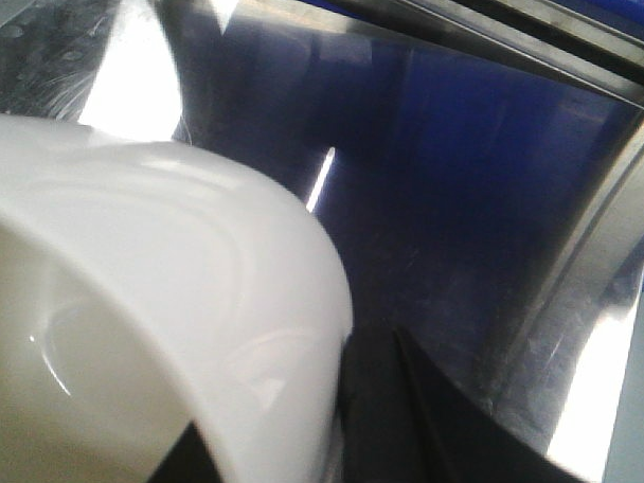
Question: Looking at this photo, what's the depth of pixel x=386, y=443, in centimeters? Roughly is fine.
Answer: 8 cm

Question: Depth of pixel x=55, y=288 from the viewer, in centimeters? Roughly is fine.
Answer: 16 cm

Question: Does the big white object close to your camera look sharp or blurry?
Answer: Mostly blurry

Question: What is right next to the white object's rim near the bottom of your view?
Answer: A blurry black part is next to the white object's rim.

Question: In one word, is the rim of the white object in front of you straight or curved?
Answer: Curved

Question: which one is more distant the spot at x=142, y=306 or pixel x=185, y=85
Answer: pixel x=185, y=85

